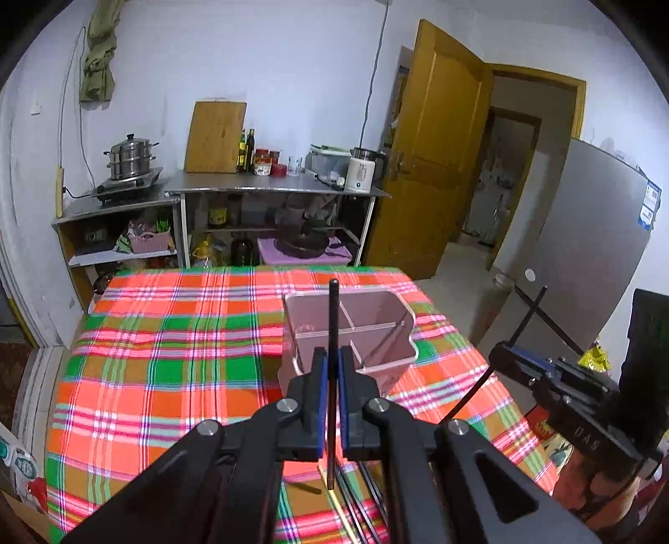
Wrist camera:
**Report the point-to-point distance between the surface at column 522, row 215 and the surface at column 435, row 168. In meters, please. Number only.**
1.64

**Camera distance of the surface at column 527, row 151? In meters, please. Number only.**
2.22

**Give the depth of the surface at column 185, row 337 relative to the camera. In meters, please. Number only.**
0.36

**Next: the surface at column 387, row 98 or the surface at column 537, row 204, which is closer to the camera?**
surface at column 387, row 98

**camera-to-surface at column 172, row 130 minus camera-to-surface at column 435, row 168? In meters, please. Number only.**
-0.45

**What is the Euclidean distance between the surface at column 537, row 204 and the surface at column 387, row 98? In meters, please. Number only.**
2.00

